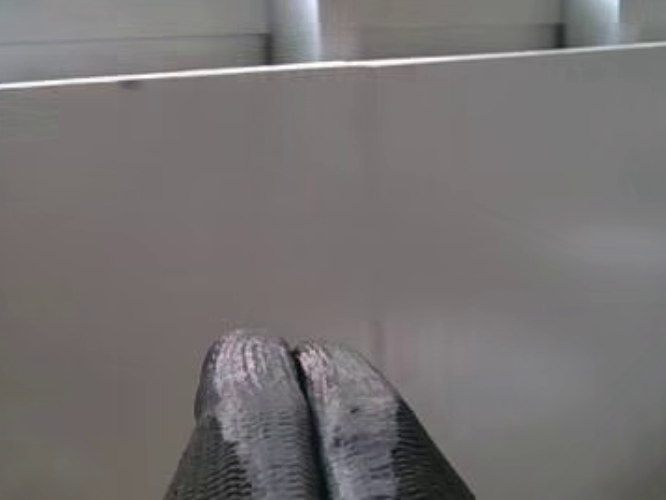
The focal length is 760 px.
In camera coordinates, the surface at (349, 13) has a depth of 29.4 cm.
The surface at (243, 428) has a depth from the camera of 6.9 cm.
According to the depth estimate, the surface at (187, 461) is 7.1 cm from the camera.
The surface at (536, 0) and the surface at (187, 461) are 38.6 cm apart.
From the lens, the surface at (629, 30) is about 41.3 cm away.
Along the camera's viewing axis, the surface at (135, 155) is 18.5 cm out.
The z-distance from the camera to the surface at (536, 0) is 40.9 cm.
